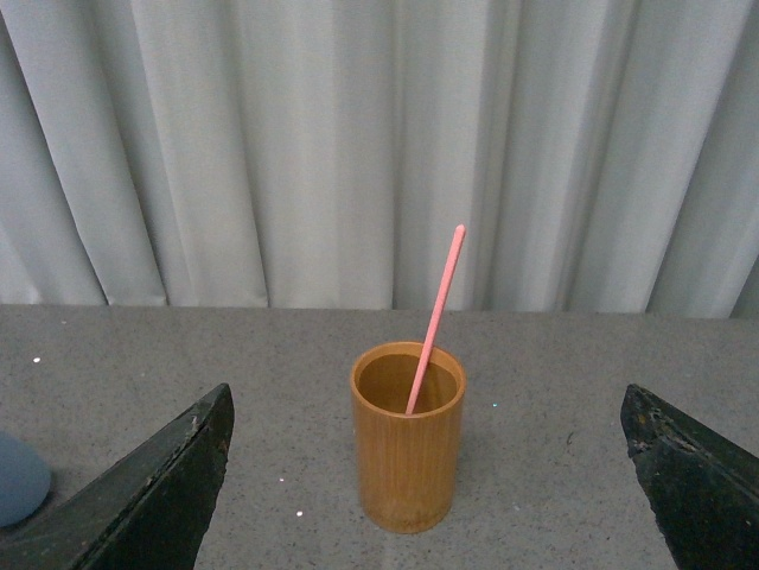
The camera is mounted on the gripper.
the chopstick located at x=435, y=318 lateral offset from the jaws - 3 centimeters to the right
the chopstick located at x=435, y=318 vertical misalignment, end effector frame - 13 centimeters down
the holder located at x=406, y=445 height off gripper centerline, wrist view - 18 centimeters down
